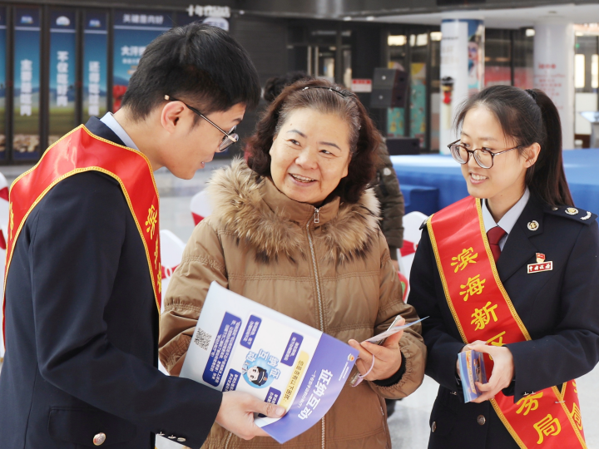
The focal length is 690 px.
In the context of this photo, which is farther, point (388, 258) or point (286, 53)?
point (286, 53)

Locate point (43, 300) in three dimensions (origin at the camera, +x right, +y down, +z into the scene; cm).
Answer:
(-41, 12, 111)

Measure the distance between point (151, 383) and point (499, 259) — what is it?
939mm

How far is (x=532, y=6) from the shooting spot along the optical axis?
12623 millimetres

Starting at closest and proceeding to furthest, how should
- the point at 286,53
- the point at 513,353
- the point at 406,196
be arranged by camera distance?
1. the point at 513,353
2. the point at 406,196
3. the point at 286,53

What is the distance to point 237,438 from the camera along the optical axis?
1.52 m

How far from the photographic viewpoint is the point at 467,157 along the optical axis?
1704mm

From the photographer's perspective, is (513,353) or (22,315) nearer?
(22,315)

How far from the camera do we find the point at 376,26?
55.8 ft

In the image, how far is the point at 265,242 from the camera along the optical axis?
1548 millimetres

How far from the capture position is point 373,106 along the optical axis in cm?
1154

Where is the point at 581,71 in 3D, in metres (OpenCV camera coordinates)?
(8.05, -4.38, 19.75)

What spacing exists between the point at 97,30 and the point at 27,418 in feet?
45.7

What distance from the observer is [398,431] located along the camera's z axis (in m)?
3.26

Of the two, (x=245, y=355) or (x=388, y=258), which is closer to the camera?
(x=245, y=355)

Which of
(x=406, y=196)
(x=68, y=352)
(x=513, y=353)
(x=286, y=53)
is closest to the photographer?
(x=68, y=352)

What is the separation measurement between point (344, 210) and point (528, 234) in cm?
45

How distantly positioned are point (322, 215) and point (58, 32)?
13.3m

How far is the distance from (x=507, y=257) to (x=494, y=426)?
414 millimetres

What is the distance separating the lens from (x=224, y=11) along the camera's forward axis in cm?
1512

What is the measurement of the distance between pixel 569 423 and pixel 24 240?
51.2 inches

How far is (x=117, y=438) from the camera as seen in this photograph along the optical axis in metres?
1.24

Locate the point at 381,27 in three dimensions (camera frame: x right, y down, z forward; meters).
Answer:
(2.02, -4.86, 17.06)
